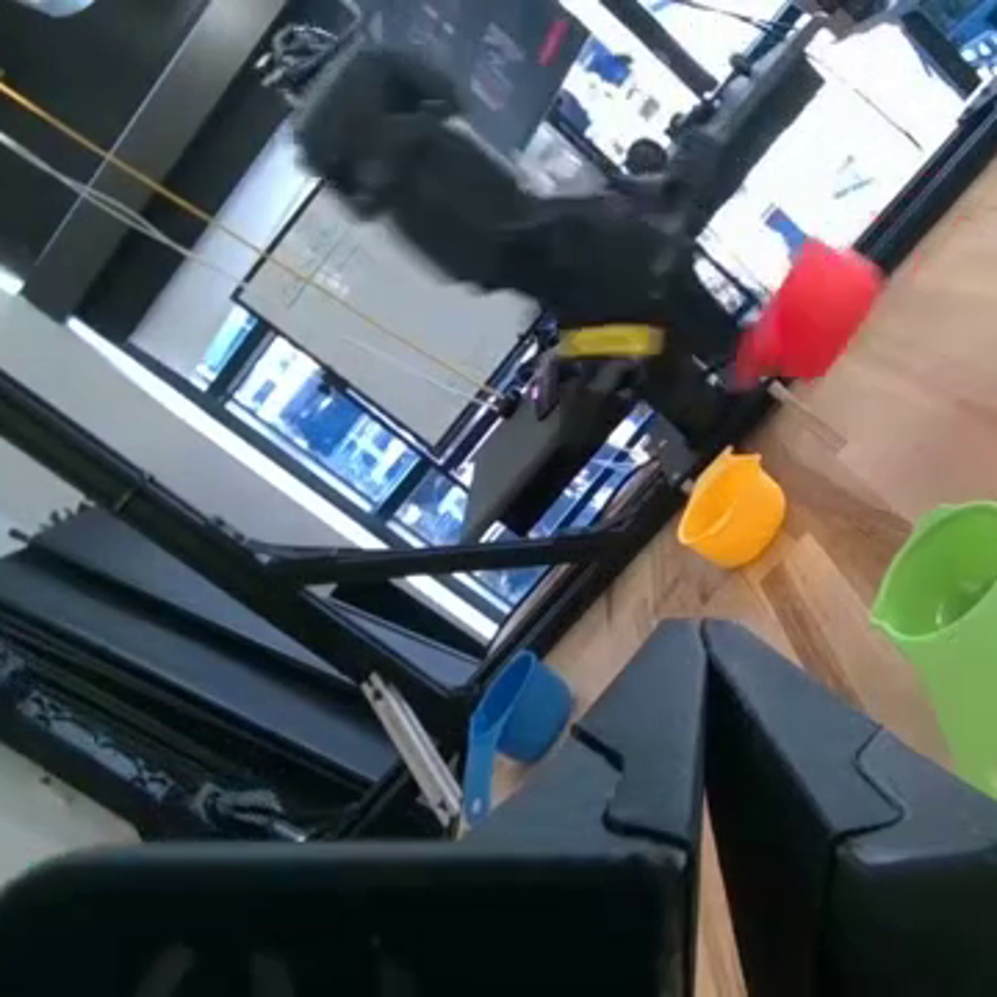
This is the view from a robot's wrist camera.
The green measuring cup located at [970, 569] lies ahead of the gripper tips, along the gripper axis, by 24.0 cm.
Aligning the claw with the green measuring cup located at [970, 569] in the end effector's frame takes 13.0 cm to the right and 9.9 cm down.
